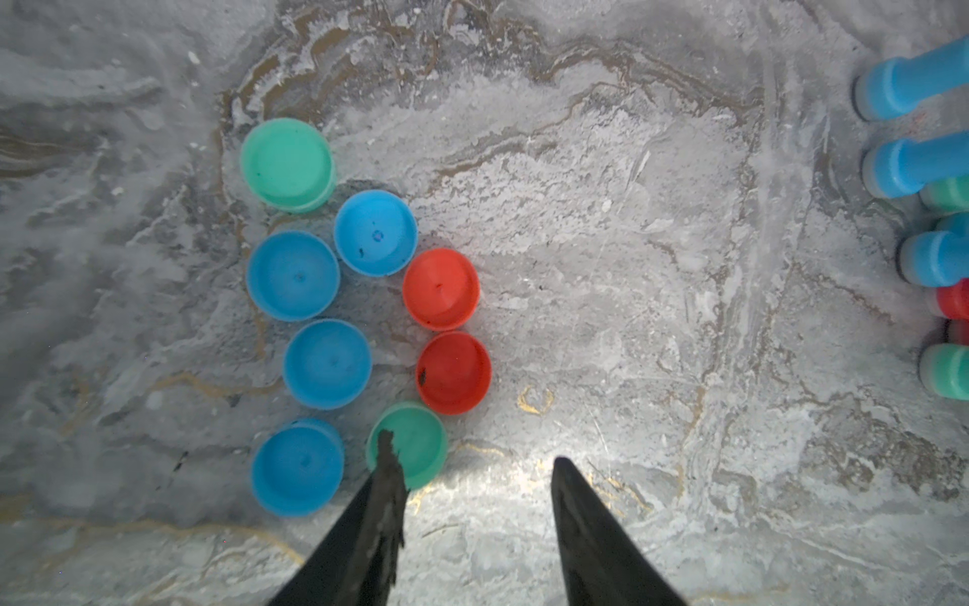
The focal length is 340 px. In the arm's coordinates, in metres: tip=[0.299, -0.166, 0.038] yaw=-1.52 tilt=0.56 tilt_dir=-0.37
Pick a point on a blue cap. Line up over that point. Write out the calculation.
Blue cap: at (298, 465)
Going straight down, the gripper lands at: (457, 436)
Offset right in the picture ≈ -0.051 m
Offset up in the picture ≈ -0.002 m
Picture right, in the arm's axes = (cos(yaw), sin(yaw)) = (cos(-1.52), sin(-1.52)) = (0.051, -0.999)
Picture up, in the arm's axes = (-sin(yaw), cos(yaw)) = (0.999, 0.051)
Move = offset right × picture right + offset up × picture up = -0.051 × (0.051, -0.999) + (-0.002) × (0.999, 0.051) = (-0.005, 0.051) m
New position = tip + move = (0.299, -0.166) + (-0.005, 0.051) = (0.294, -0.115) m
Length of the move = √((-0.005)² + 0.051²) = 0.051 m
Lined up to begin with (within 0.02 m)? 0.051 ≥ 0.02, so no
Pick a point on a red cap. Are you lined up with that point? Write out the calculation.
Red cap: at (452, 377)
Going straight down, the gripper lands at: (457, 436)
Offset right in the picture ≈ -0.002 m
Offset up in the picture ≈ 0.021 m
Picture right, in the arm's axes = (cos(yaw), sin(yaw)) = (cos(-1.52), sin(-1.52)) = (0.051, -0.999)
Picture up, in the arm's axes = (-sin(yaw), cos(yaw)) = (0.999, 0.051)
Move = offset right × picture right + offset up × picture up = -0.002 × (0.051, -0.999) + 0.021 × (0.999, 0.051) = (0.021, 0.003) m
New position = tip + move = (0.299, -0.166) + (0.021, 0.003) = (0.320, -0.163) m
Length of the move = √(0.021² + 0.003²) = 0.021 m
Lined up (within 0.02 m)? 0.021 ≥ 0.02, so no
